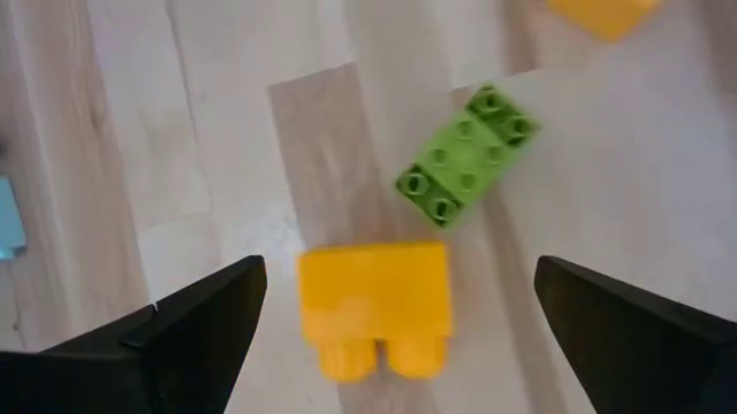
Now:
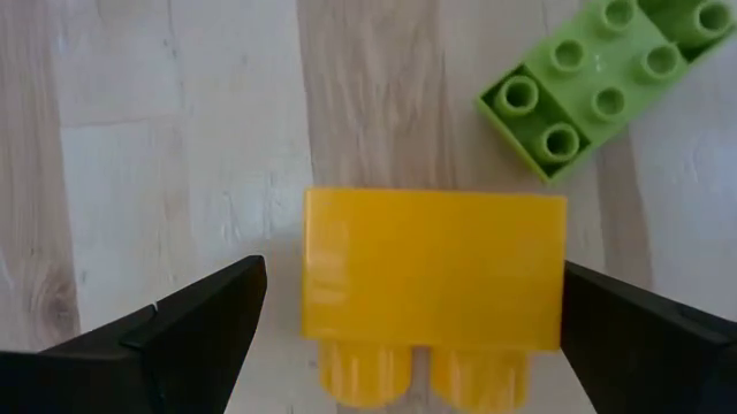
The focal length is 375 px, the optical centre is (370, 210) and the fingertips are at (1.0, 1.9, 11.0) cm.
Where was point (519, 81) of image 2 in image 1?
[413, 175]
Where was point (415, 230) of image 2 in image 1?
[363, 273]
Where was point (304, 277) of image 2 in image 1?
[301, 309]
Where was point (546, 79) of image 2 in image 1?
[431, 171]
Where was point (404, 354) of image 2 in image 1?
[368, 345]
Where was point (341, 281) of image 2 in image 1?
[323, 307]
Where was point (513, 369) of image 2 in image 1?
[433, 345]
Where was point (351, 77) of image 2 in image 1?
[318, 172]
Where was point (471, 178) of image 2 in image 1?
[404, 229]
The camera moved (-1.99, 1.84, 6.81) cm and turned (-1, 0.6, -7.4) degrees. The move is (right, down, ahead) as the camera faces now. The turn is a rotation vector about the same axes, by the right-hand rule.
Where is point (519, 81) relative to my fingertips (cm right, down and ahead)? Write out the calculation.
In image 1: (413, 175)
Lens distortion: small
With the camera's turn undone = (413, 175) rotated by (1, -0.6, 7.4) degrees = (414, 174)
Disparity in x = 414 − 519 = -105 px
Pixels from centre = 414 − 370 = 44 px
Depth = (focal length × move right − pixels from centre × move ahead) / disparity = (375 × (-1.99) − 44 × 6.81) / (-105) = (-746.25 − 299.64) / (-105) = -1045.89 / (-105) = 10.0 cm
Right of the camera = (x − centre x) × depth / focal length = (519 − 370) × 10.0 / 375 = 4.0 cm
Down from the camera = (y − centre y) × depth / focal length = (81 − 210) × 10.0 / 375 = -3.4 cm
From the fingertips = (right, down, depth) − fingertips = (4.0, -3.4, 10.0) − (1.0, 1.9, 11.0) = (3.0, -5.3, -1.0) cm
Between the fingers? no
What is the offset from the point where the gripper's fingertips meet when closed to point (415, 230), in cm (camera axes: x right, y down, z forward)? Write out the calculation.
In image 1: (363, 273)
Lens distortion: small
With the camera's turn undone = (363, 273) rotated by (1, -0.6, 7.4) degrees = (351, 265)
Disparity in x = 351 − 415 = -64 px
Pixels from centre = 351 − 370 = -19 px
Depth = (focal length × move right − pixels from centre × move ahead) / disparity = (375 × (-1.99) − (-19) × 6.81) / (-64) = (-746.25 − (-129.39)) / (-64) = -616.86 / (-64) = 9.6 cm
Right of the camera = (x − centre x) × depth / focal length = (415 − 370) × 9.6 / 375 = 1.2 cm
Down from the camera = (y − centre y) × depth / focal length = (230 − 210) × 9.6 / 375 = 0.5 cm
From the fingertips = (right, down, depth) − fingertips = (1.2, 0.5, 9.6) − (1.0, 1.9, 11.0) = (0.2, -1.4, -1.4) cm
Between the fingers? maybe
